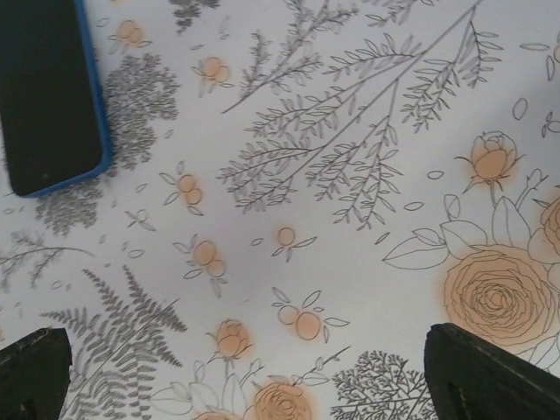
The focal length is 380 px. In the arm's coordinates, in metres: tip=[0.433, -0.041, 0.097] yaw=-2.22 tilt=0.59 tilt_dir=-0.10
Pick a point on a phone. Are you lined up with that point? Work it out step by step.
Phone: pixel (46, 80)
Where the gripper would land: (306, 293)
Offset right in the picture: about -0.146 m
Offset up in the picture: about 0.119 m
Picture right, in the arm's axes = (cos(yaw), sin(yaw)) = (cos(-2.22), sin(-2.22)) = (-0.605, -0.797)
Picture up, in the arm's axes = (-sin(yaw), cos(yaw)) = (0.797, -0.605)
Move = offset right * picture right + offset up * picture up = -0.146 * (-0.605, -0.797) + 0.119 * (0.797, -0.605) = (0.183, 0.044) m
Target = tip + move = (0.433, -0.041) + (0.183, 0.044) = (0.616, 0.003) m
Length of the move = sqrt(0.183^2 + 0.044^2) = 0.188 m
Lined up (within 0.02 m)? 0.188 >= 0.02, so no
